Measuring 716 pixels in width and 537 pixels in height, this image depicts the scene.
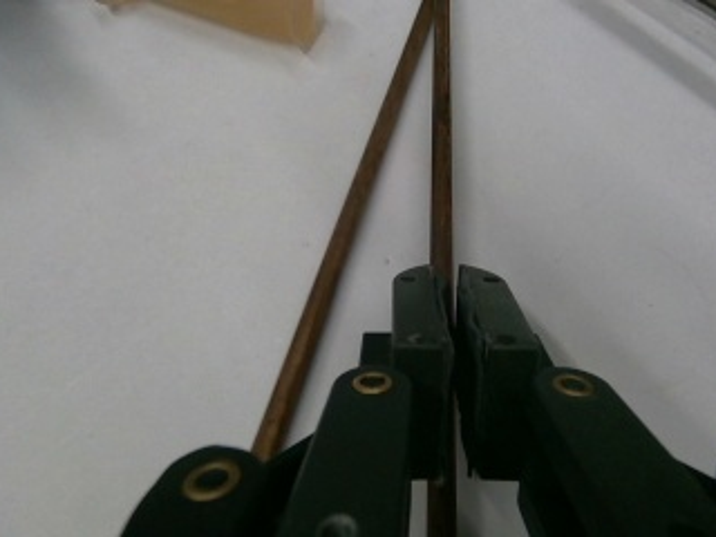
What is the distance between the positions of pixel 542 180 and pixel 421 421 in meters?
0.08

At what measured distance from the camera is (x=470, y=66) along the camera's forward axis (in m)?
0.15

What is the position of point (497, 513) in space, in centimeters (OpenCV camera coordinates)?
(2.6, 4.5, 8.7)

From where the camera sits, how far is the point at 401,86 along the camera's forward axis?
0.15 meters

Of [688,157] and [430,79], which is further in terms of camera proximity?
[430,79]

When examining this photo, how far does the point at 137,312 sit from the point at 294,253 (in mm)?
43

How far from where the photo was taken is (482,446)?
0.07m

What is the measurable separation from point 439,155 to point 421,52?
1.59 inches

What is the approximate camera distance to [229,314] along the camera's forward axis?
0.413 feet

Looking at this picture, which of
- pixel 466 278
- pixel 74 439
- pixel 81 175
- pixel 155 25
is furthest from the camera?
pixel 155 25

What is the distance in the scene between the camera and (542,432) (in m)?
0.06

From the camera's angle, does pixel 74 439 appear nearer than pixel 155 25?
Yes

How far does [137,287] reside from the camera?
0.432 feet

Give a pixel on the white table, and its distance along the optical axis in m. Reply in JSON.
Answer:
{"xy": [99, 258], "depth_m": 0.137}

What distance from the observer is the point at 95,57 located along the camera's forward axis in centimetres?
16.8

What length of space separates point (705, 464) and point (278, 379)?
0.318ft

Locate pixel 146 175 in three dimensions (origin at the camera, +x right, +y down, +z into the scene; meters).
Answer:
(-0.061, -0.027, 0.146)

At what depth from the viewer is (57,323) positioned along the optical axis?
0.13 meters
